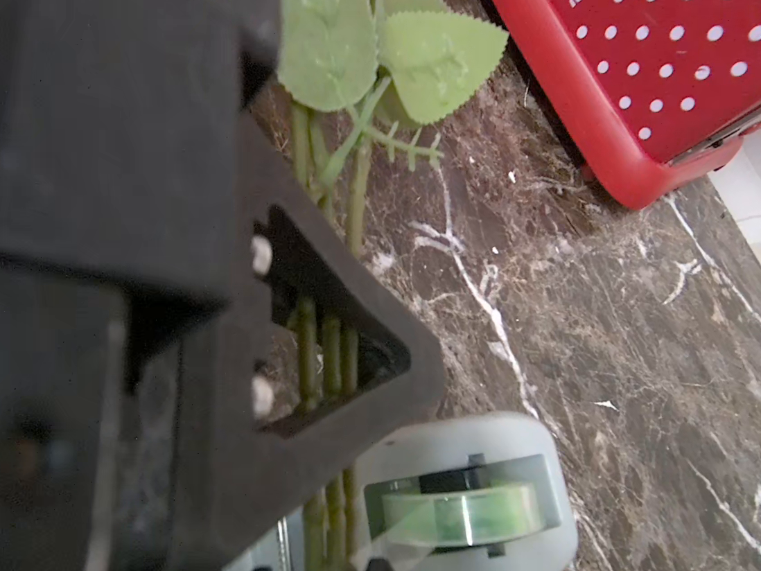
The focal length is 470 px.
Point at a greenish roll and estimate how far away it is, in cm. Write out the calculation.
Pixel: (489, 515)
Endpoints: (385, 523), (540, 510)
Size in the image = √((540 - 385)² + (523 - 510)²) = 156 px
Physical size ≈ 4.7 cm
Distance = focal length · physical size / size in the image = 470 · 4.7 / 156 = 14.2 cm
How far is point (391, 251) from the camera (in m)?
0.231
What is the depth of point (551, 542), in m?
0.155
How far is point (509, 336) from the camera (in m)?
0.247
